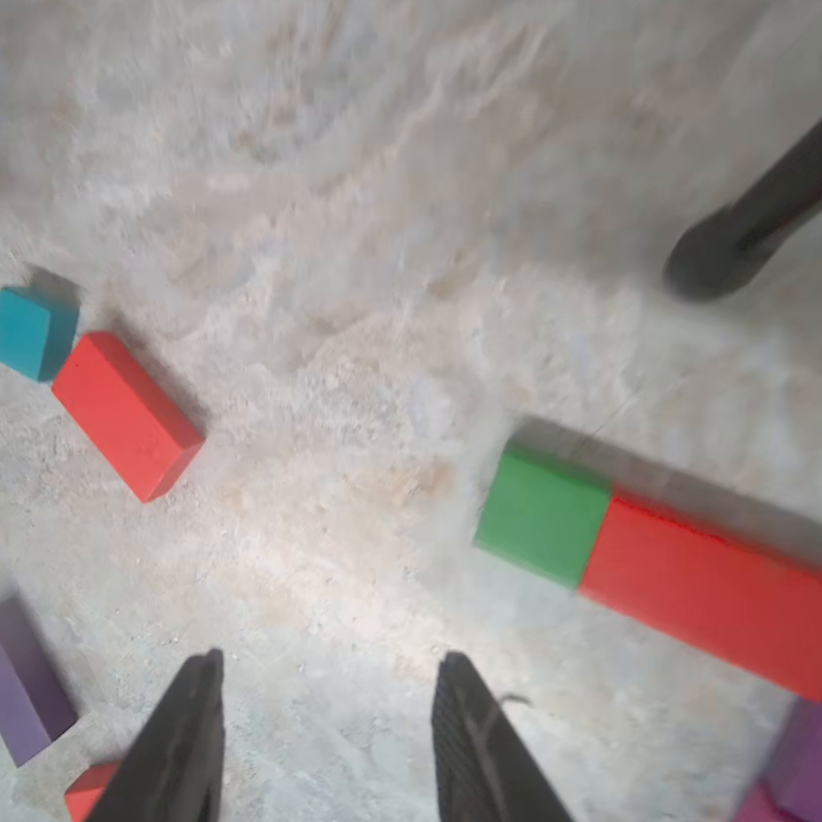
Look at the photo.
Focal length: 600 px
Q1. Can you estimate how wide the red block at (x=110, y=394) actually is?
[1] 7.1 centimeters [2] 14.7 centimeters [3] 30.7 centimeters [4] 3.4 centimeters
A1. 4

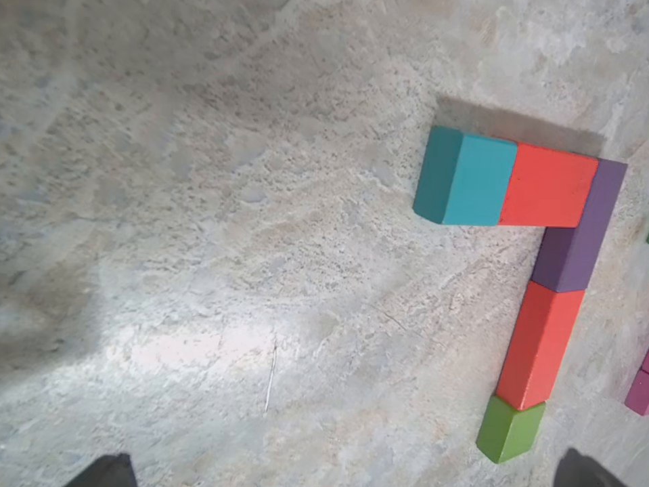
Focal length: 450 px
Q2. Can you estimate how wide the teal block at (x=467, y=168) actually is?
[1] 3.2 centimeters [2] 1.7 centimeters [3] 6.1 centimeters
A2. 1

